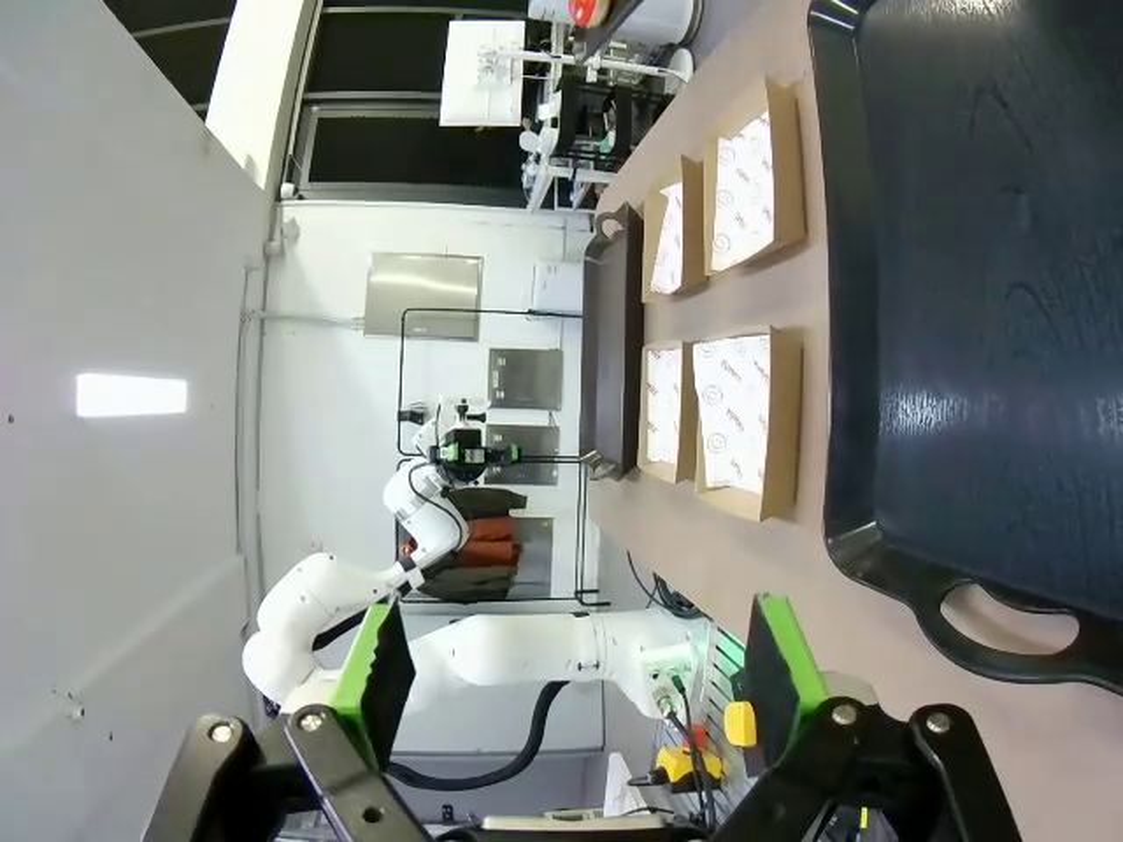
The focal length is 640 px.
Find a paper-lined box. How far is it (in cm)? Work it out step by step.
Location: (669, 404)
Edges: (665, 479), (672, 343)
Apparent span = √((672 − 665)² + (479 − 343)²) = 136 px
Real span ≈ 15.1 cm
Distance from the camera = focal length × real span / apparent span = 640 × 15.1 / 136 = 71.1 cm
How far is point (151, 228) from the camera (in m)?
2.47
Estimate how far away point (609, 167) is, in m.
3.11
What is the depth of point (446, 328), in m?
4.39
